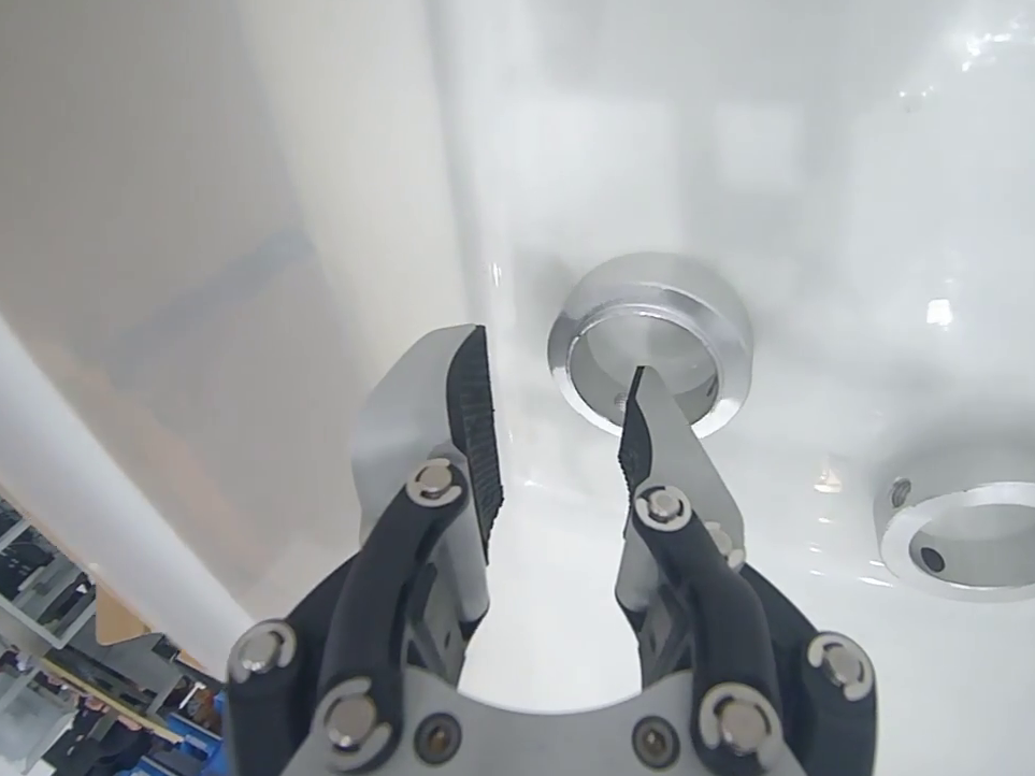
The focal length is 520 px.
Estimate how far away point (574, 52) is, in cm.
9.8
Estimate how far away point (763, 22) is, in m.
0.09
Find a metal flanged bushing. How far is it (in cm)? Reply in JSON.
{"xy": [647, 309], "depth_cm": 11.8}
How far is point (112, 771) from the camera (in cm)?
340.1
